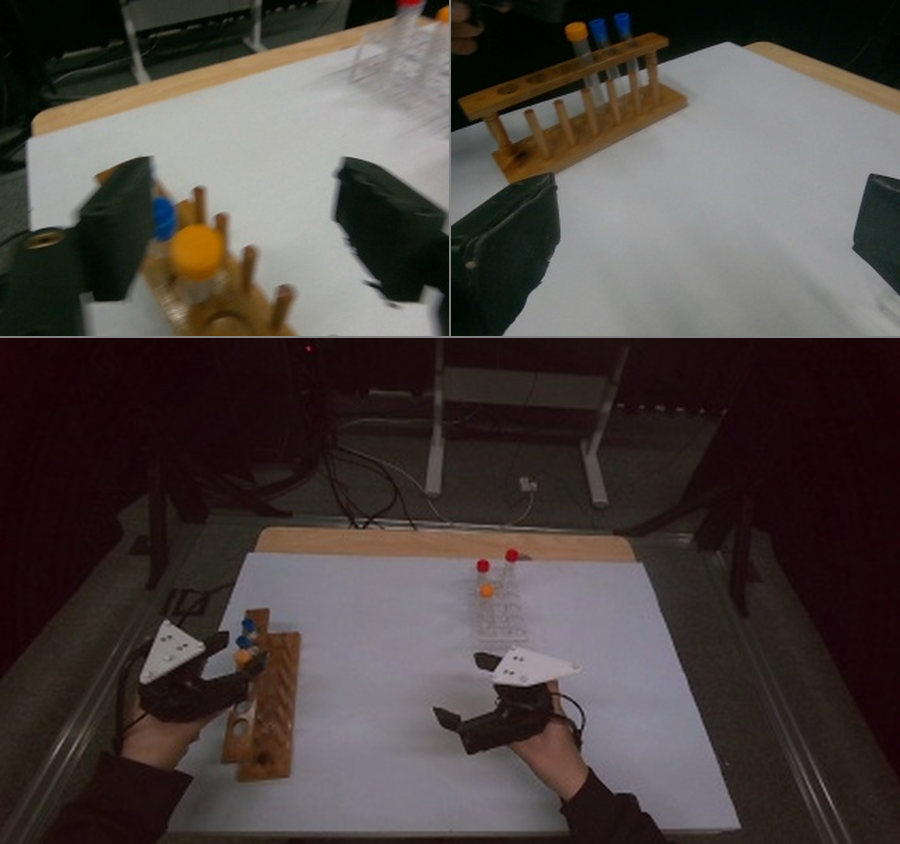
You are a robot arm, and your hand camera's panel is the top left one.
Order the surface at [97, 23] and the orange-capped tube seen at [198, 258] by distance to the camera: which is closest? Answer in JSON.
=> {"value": "orange-capped tube seen at [198, 258]"}
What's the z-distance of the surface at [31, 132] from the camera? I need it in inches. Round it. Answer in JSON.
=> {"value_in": 55}
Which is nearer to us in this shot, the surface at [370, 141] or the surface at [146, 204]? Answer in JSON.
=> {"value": "surface at [146, 204]"}
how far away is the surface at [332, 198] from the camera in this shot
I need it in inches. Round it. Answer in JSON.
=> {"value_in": 12}
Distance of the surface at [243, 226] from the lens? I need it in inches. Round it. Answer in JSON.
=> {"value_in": 11}
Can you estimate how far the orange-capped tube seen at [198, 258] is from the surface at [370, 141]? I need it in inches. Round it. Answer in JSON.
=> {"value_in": 12}
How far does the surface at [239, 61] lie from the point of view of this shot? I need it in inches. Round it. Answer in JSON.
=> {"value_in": 22}
